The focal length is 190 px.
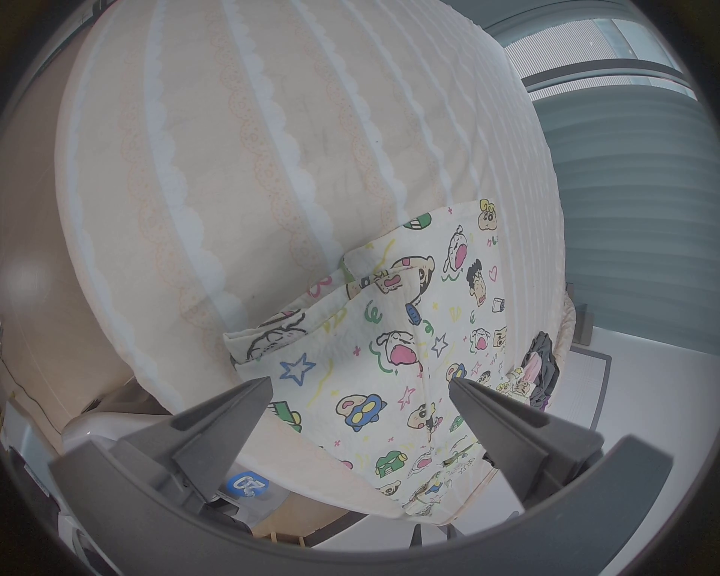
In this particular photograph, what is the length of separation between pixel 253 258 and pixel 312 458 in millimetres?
185

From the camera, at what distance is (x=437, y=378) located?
0.224 meters

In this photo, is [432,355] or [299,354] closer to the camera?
[299,354]

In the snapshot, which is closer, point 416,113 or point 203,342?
point 203,342

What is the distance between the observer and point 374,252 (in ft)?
0.491

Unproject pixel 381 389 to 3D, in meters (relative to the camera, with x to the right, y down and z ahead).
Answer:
(0.020, 0.091, 0.163)

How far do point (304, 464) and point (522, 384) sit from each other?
1.868ft

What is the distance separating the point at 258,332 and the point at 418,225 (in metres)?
0.156

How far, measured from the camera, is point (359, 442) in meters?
0.163

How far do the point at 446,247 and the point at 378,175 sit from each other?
0.107m

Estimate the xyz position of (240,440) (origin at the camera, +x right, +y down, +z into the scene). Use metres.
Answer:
(-0.050, 0.065, 0.061)

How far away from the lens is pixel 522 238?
33.2cm

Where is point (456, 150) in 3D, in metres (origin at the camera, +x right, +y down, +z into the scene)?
(0.122, -0.173, 0.197)

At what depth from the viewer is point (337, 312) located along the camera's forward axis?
127mm

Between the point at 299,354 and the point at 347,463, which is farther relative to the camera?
the point at 347,463

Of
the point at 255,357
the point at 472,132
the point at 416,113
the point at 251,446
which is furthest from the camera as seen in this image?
the point at 472,132

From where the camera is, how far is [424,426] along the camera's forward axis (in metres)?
0.210

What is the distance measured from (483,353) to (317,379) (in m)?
0.285

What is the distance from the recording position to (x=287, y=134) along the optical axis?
109 mm

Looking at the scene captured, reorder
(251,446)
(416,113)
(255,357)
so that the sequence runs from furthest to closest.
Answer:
1. (416,113)
2. (251,446)
3. (255,357)

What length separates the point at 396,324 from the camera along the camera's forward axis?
0.164 meters

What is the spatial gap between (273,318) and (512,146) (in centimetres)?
56.1

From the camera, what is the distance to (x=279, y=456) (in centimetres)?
13.0
